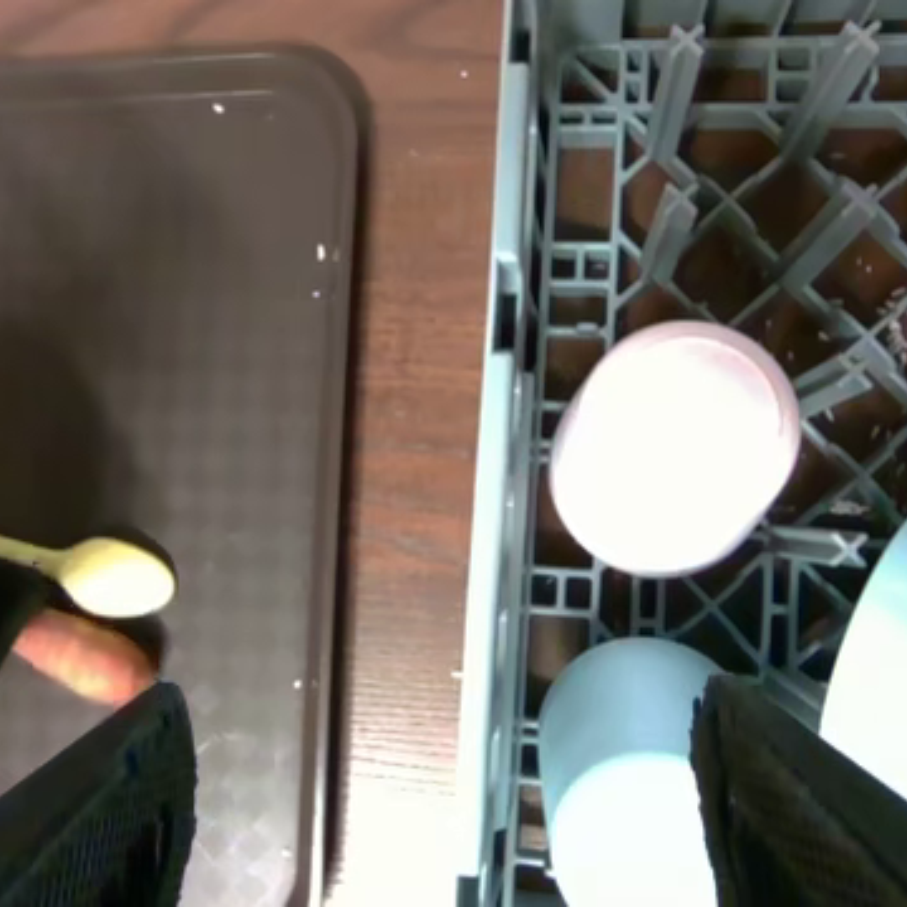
**How far away from the fingertips is the pink cup? In centimeters, please.**
about 13.6 centimetres

